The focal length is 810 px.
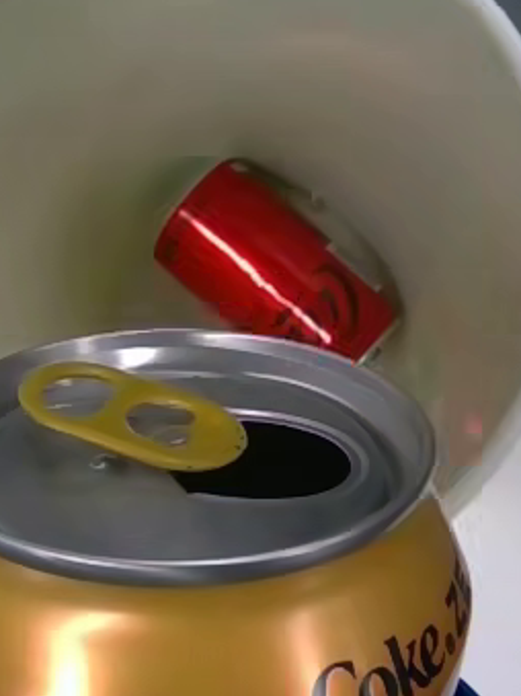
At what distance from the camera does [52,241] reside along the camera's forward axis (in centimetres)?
35.2

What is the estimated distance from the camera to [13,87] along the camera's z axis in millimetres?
272

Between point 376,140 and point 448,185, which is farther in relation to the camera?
point 376,140

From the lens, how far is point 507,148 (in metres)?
0.238

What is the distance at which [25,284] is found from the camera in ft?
1.105

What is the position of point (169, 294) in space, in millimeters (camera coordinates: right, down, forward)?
(-51, -29, 448)

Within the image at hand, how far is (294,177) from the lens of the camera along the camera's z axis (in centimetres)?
41.2

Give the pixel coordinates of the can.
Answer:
[177,606]

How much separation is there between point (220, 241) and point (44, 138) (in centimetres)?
10.9

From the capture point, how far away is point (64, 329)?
0.372 m

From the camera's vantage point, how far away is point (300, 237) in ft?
1.285

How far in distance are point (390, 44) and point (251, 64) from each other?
68mm

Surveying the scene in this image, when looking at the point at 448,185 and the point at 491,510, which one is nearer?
the point at 448,185

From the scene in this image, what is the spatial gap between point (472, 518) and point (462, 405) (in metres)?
0.198

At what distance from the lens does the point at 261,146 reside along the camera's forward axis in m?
0.392

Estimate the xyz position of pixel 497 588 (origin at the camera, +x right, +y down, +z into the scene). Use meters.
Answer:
(0.127, 0.130, 0.440)

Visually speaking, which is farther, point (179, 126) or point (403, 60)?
point (179, 126)
